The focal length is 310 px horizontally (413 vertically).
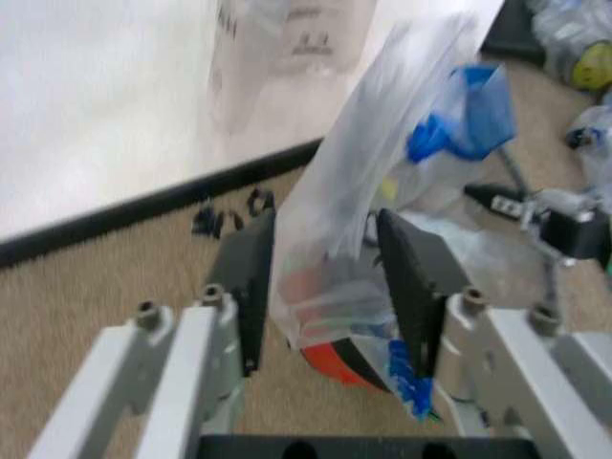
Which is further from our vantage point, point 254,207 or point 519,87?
point 519,87

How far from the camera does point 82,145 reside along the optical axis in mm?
447

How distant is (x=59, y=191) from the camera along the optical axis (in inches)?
18.84

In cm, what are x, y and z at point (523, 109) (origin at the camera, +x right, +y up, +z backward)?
(63.6, 27.0, -89.7)

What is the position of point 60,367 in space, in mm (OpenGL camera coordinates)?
(-375, -155, -477)

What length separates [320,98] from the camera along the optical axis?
0.596 meters

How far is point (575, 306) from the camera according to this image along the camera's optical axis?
0.642 m

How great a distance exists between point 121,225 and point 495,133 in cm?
59.1

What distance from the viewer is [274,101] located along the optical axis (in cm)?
55.2

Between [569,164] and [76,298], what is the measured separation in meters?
1.143

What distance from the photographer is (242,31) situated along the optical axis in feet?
1.268

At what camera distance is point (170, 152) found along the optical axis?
1.717ft

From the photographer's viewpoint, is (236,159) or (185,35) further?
(236,159)

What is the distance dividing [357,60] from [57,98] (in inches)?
17.36

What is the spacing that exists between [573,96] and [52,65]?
1.269m

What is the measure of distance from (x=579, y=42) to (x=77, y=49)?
1171mm

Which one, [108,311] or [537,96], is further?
[537,96]

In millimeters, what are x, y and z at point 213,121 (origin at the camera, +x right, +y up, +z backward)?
(-151, 140, -520)

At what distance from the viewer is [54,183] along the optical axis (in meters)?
0.465

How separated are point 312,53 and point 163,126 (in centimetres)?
25.4

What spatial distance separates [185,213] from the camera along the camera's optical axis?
614mm

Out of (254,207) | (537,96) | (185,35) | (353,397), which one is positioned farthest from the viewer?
(537,96)

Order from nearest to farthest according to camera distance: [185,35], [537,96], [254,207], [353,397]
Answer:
1. [185,35]
2. [353,397]
3. [254,207]
4. [537,96]
